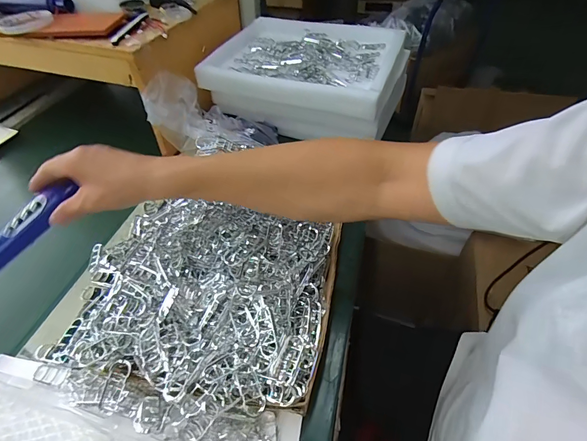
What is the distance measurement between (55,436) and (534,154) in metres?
0.501

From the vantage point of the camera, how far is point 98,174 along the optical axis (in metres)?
0.362

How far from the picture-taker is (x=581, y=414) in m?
0.267

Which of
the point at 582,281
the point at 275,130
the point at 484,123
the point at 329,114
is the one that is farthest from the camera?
the point at 484,123

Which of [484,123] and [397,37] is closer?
[397,37]

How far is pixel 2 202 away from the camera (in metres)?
0.806

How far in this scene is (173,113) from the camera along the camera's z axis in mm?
620

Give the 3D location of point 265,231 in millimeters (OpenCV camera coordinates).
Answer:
(-37, 15, 453)

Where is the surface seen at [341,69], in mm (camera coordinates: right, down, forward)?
(94, -293, 672)

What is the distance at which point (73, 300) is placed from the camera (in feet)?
1.523

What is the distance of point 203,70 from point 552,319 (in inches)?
24.98

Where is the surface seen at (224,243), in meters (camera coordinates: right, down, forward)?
(-0.088, 0.029, 0.440)

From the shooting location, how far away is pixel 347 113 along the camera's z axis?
60.6 centimetres

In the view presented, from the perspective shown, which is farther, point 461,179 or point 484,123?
point 484,123

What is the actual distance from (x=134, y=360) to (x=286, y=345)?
0.162 metres

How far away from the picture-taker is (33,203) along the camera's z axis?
0.390 metres

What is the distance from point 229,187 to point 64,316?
29.2 cm

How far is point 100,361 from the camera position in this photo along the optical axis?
36.6cm

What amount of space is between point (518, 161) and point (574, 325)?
140 millimetres

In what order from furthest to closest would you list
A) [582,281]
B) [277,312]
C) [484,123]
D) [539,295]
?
1. [484,123]
2. [277,312]
3. [539,295]
4. [582,281]

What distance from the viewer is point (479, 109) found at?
1509mm

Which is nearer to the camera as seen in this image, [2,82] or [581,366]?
[581,366]

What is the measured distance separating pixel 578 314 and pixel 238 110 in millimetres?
634
